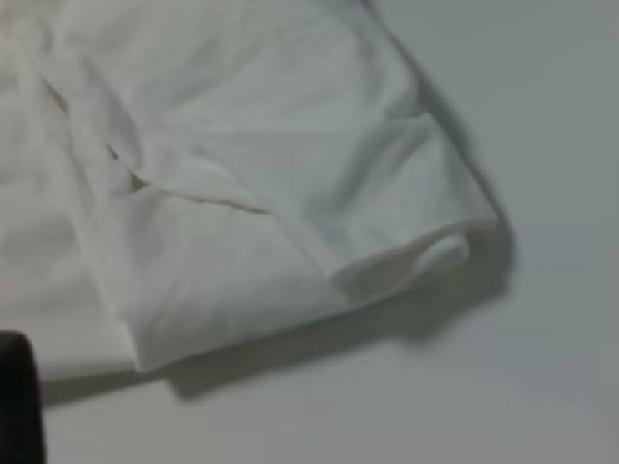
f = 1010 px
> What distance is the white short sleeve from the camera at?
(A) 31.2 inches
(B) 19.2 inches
(B)
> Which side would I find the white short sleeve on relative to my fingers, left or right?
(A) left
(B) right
(A)
